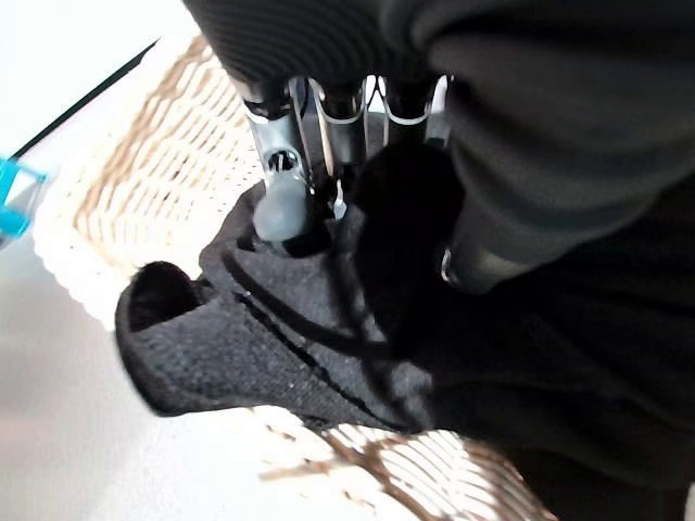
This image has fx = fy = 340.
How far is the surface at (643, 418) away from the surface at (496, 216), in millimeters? 91
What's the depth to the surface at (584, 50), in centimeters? 4.0
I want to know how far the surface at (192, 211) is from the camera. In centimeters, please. 24.9
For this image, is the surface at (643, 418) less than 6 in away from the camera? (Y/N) Y
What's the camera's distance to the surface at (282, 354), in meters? 0.100
